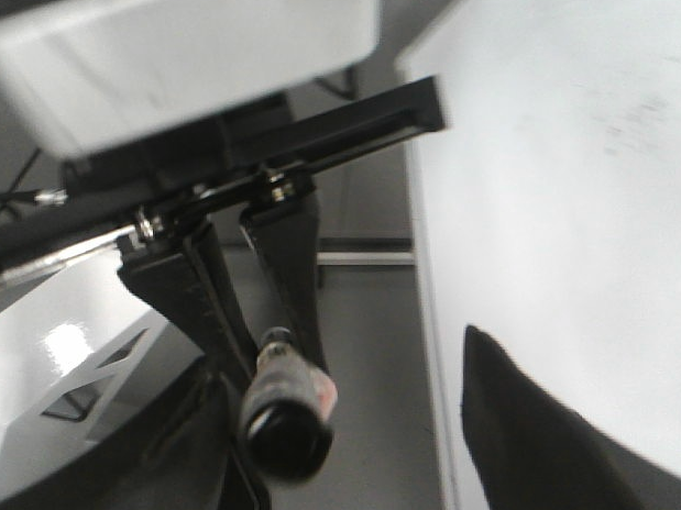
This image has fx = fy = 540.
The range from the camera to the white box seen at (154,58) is 9.1 centimeters.
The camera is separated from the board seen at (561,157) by 47.4 centimeters.
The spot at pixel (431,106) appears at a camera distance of 18.0 centimeters.
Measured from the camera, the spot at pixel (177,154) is 14.3 centimeters away.
